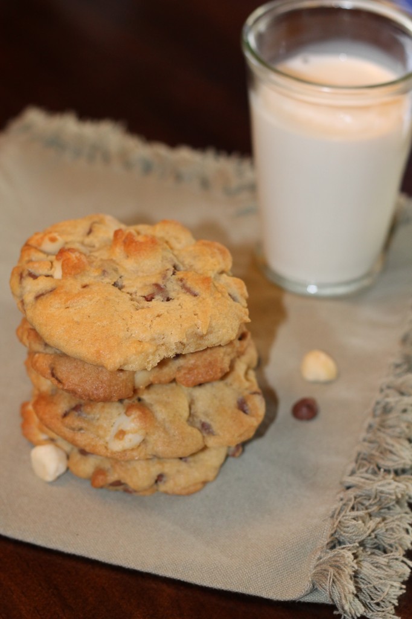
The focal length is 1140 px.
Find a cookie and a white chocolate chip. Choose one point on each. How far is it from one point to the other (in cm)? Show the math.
Cookie: at (127, 291), depth ≈ 34.2 cm
White chocolate chip: at (318, 367), depth ≈ 39.6 cm
Gap across the image ≈ 6.8 cm
Depth gap = 39.6 - 34.2 = 5.4 cm
Distance = sqrt(gap across the image^2 + depth gap^2) = sqrt(6.8^2 + 5.4^2) = 8.7 cm
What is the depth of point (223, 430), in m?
0.351
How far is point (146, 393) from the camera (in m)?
0.348
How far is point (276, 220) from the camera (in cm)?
43.3
